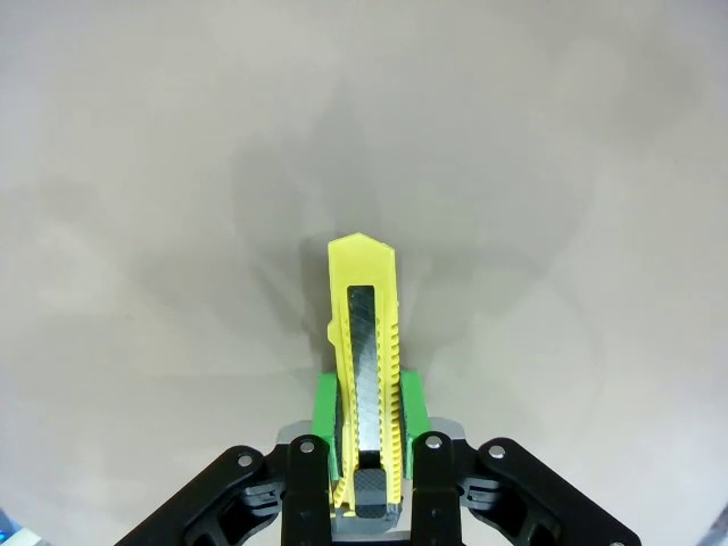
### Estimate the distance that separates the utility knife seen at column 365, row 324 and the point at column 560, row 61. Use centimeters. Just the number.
12.6

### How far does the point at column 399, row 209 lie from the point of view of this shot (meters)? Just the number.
0.145

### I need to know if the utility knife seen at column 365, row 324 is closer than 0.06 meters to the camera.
no

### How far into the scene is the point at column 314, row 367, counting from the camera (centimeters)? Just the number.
16.0

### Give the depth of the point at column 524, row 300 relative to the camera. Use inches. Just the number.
6.1

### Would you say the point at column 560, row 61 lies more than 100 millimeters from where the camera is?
yes

